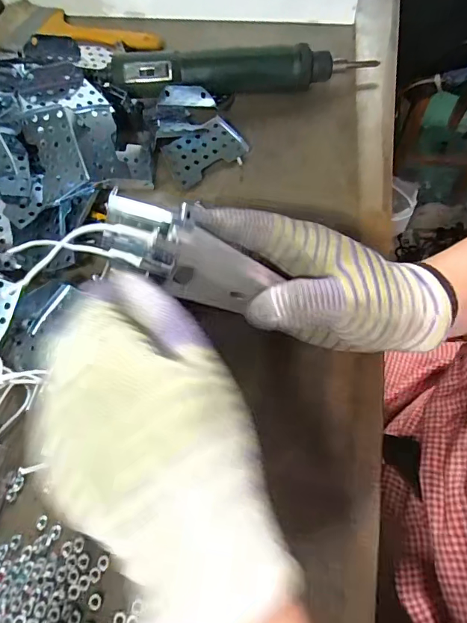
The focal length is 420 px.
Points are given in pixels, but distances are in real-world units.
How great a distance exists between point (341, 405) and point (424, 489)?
8.7cm

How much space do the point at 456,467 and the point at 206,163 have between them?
29.2 cm

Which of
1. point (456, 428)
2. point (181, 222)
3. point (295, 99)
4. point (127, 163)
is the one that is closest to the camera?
point (181, 222)

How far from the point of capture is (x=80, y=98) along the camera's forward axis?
33.4cm

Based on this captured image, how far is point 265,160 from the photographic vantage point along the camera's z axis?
1.220ft

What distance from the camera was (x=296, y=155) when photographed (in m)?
0.373

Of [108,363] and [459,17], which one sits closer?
[108,363]

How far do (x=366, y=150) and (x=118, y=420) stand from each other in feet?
1.056

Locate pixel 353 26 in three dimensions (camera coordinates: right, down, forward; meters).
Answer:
(0.128, -0.307, 0.420)

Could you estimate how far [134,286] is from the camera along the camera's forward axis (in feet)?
0.625

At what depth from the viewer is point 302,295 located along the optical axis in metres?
0.221

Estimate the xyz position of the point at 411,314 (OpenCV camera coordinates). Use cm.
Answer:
(10.0, 0.0, 24.3)

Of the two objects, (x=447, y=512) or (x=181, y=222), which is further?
(x=447, y=512)

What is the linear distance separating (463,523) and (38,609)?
0.823 ft

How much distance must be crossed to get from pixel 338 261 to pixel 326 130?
0.665 feet

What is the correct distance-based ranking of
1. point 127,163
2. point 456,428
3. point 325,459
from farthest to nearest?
point 127,163 → point 456,428 → point 325,459

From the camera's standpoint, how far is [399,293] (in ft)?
0.792

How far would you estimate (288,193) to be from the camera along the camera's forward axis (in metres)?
0.356

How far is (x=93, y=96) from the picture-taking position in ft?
1.109

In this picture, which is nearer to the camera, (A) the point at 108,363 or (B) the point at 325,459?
(A) the point at 108,363

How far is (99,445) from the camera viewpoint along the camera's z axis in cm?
16.0

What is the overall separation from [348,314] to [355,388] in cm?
8.4

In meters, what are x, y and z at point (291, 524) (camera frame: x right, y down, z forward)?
(0.033, 0.119, 0.260)
